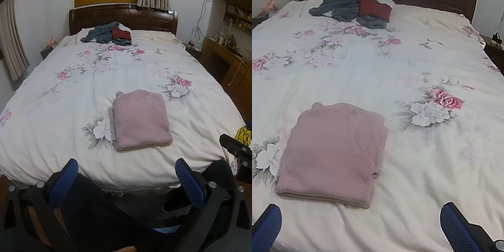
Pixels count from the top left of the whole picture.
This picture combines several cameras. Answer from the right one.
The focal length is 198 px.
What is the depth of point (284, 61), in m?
0.803
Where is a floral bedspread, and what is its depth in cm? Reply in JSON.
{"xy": [441, 173], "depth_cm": 44.6}
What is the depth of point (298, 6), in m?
1.360
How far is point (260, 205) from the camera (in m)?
0.390
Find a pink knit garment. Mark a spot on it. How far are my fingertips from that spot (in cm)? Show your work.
Where the fingertips would meet: at (362, 201), depth: about 12.9 cm
Pink knit garment: at (333, 154), depth: about 48.0 cm
Ahead = object depth - fingertip depth = 48.0 - 12.9 = 35.1 cm
Right of the fingertips: about -6.7 cm
Down from the fingertips: about -2.0 cm
Distance = sqrt(ahead^2 + right^2 + down^2) = sqrt(35.1^2 + (-6.7)^2 + (-2.0)^2) = 35.8 cm
